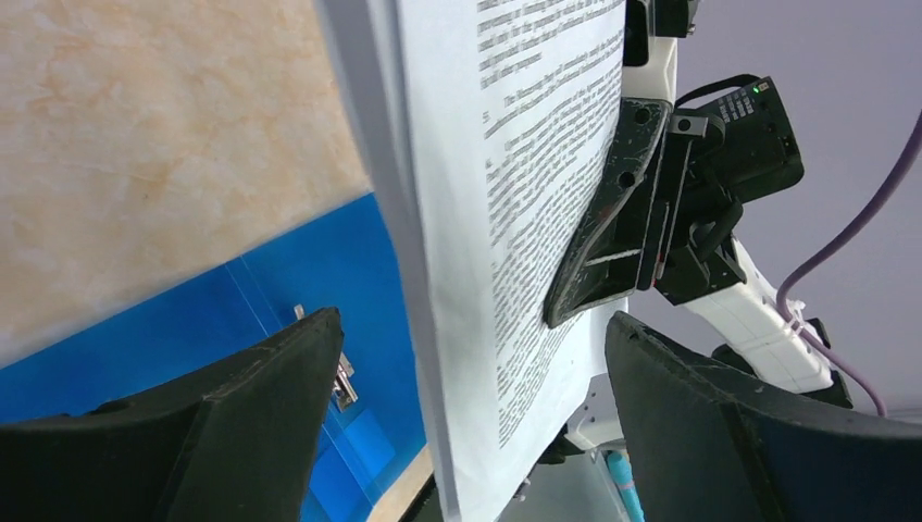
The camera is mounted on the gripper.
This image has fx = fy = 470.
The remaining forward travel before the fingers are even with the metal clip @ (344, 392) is 15.0 centimetres.
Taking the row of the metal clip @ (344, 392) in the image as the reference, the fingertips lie above it.
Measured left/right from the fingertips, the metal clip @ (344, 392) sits 14.3 centimetres to the left.
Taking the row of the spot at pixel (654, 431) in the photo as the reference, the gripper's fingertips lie above it.
